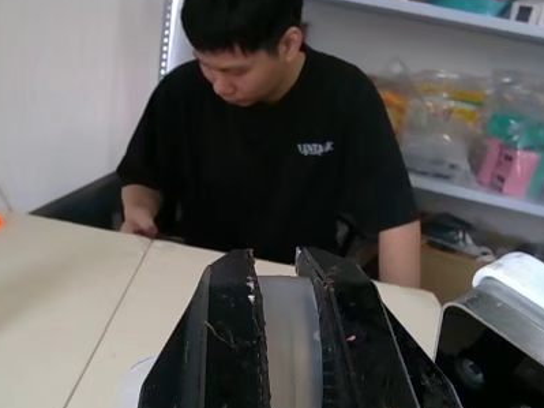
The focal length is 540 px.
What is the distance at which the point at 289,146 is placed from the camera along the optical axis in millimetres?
983

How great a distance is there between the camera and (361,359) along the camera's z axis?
68 mm

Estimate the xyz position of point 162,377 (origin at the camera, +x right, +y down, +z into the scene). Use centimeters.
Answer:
(-1.4, 2.2, 6.6)

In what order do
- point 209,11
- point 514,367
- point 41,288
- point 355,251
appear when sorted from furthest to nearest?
point 355,251 → point 209,11 → point 41,288 → point 514,367

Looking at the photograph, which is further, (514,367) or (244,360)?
(514,367)

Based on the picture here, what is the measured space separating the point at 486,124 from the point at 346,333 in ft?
5.840

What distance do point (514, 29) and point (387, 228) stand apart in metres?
0.809

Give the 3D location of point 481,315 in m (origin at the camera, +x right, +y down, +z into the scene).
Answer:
(0.049, 0.026, 0.129)

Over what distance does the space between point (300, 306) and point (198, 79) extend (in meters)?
0.941

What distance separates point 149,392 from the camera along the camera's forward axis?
6.4 cm

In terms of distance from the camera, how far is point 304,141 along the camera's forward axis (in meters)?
0.978

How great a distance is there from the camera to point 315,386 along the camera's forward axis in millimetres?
79

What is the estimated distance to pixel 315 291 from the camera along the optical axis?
86mm

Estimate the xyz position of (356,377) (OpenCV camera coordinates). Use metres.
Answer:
(0.010, 0.021, 0.066)

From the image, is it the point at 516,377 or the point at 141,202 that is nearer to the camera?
the point at 516,377

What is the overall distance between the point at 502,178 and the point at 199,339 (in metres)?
1.716

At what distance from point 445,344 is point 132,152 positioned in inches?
38.31

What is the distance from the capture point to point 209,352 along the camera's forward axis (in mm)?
66

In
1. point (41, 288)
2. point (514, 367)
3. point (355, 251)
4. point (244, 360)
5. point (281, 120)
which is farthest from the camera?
point (355, 251)

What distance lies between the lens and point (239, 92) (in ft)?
2.904

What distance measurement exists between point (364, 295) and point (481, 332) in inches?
2.42

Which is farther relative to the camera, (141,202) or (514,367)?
(141,202)

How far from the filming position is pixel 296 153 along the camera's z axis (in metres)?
0.985
